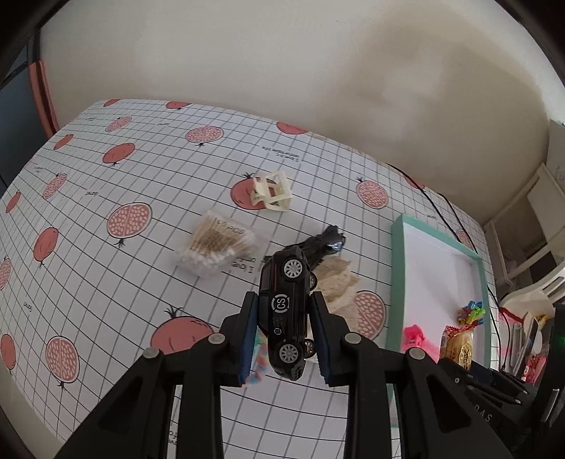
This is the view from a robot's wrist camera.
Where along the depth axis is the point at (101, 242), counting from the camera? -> Roughly 8.4 inches.
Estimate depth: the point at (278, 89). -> Roughly 16.2 inches.
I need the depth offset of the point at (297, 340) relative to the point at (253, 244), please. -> Roughly -5.3 inches.
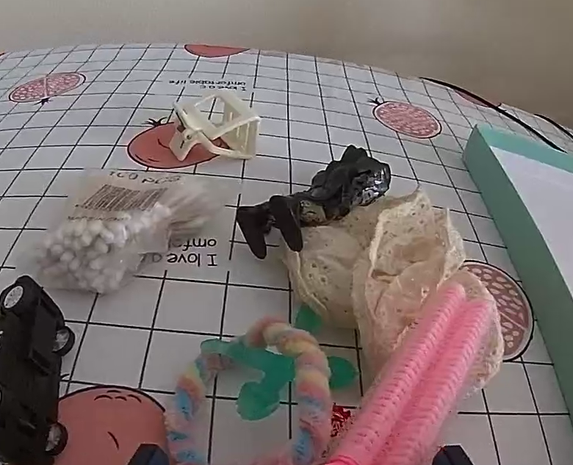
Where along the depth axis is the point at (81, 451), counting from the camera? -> Roughly 5.3 inches.
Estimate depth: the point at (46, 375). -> Roughly 5.6 inches.
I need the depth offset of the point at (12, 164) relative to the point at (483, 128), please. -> Roughly -2.4 inches.
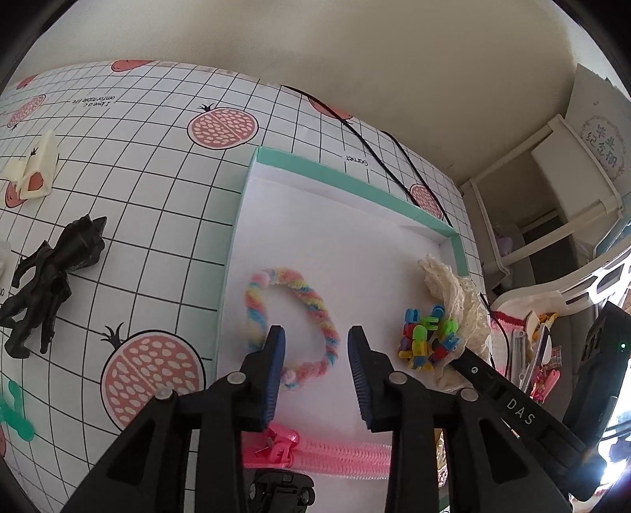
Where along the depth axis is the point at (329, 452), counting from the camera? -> Roughly 4.2 inches.
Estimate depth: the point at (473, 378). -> Roughly 5.3 inches.
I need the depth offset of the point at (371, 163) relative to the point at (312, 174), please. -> Roughly 3.1 inches.
